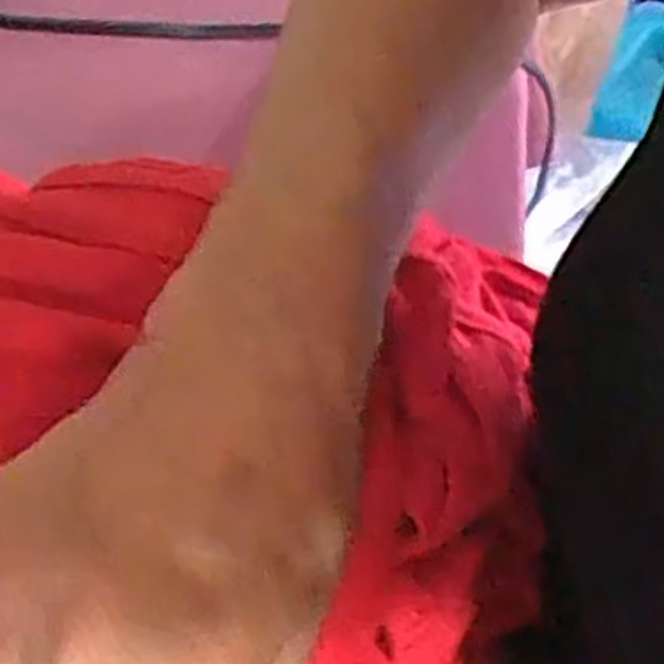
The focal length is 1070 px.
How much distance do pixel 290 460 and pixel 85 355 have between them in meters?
0.076

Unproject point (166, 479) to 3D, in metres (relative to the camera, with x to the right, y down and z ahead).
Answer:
(-0.035, 0.031, 0.222)

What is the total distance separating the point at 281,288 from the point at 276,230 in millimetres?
20

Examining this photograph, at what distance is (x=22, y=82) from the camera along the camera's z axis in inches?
20.71

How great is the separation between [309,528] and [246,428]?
2.6cm

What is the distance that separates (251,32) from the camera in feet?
1.864

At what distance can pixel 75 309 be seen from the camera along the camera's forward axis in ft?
0.953

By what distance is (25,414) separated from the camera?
268 mm

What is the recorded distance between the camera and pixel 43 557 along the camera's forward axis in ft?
0.707

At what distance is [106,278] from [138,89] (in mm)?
271

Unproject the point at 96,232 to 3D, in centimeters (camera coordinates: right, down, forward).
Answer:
(-6.8, -2.8, 30.7)

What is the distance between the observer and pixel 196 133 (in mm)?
542

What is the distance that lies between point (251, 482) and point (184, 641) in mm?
37

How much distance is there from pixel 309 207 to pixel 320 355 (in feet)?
0.141

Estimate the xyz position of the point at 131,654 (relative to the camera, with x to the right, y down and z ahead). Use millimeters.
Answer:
(-39, 63, 203)

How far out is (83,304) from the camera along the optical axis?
11.49 inches

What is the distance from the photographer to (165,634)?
0.206 meters

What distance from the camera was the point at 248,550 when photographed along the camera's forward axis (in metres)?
0.219
